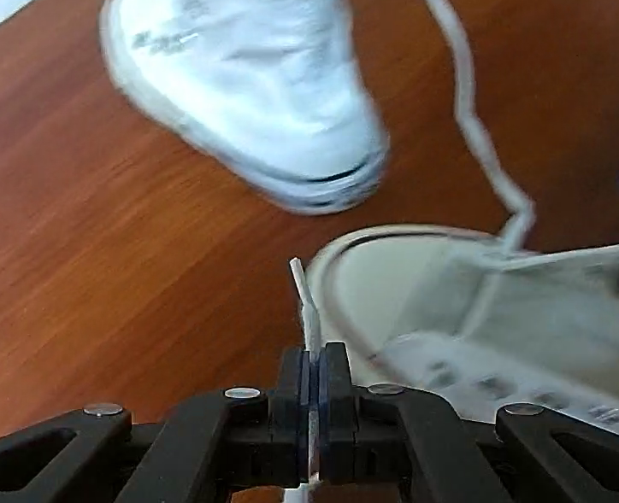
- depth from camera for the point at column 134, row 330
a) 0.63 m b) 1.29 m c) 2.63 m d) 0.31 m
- d
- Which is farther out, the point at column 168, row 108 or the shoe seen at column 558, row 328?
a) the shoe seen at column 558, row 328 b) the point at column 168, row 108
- b
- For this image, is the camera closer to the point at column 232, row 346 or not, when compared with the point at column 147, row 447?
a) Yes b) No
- b
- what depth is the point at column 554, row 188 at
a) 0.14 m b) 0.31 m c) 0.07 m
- b
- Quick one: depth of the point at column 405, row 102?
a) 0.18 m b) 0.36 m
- b
